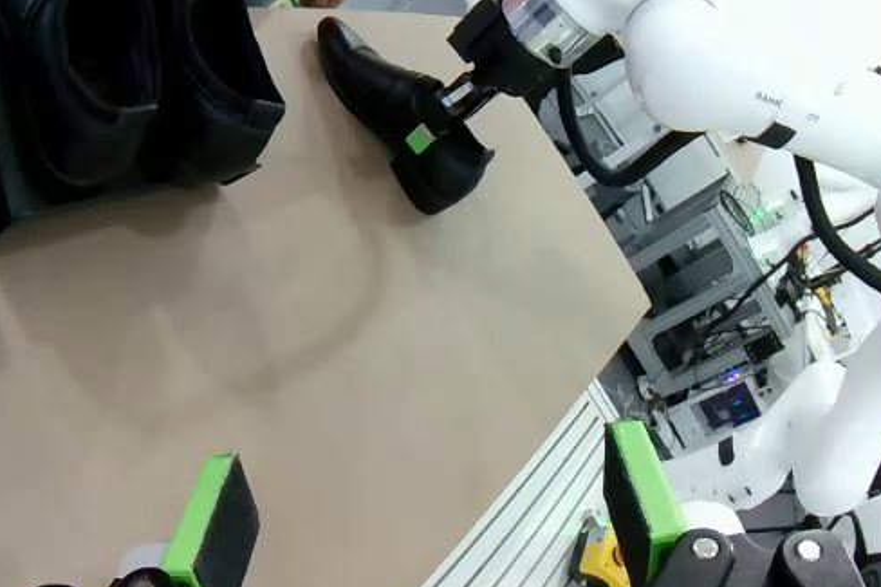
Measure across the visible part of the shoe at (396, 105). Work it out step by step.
Physical size ~ 9.4 cm
Edge pixels: (368, 127), (433, 78)
Size in the image = sqrt((433 - 368)**2 + (127 - 78)**2) = 81 px
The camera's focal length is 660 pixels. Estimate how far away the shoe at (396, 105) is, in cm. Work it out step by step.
Depth = focal length * physical size / size in the image = 660 * 9.4 / 81 = 76.6 cm
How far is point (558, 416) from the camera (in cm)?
74.0
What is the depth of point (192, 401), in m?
0.450
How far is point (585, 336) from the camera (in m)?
0.869
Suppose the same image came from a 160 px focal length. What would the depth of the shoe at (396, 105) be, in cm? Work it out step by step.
Depth = focal length * physical size / size in the image = 160 * 9.4 / 81 = 18.6 cm
